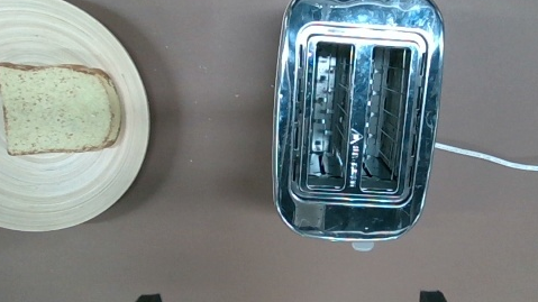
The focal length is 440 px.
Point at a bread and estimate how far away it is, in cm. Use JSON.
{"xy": [60, 107], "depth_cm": 54.8}
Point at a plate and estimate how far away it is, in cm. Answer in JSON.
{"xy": [44, 191], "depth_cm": 57.3}
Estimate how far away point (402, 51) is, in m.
0.436
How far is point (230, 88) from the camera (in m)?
0.580
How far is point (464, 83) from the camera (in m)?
0.587
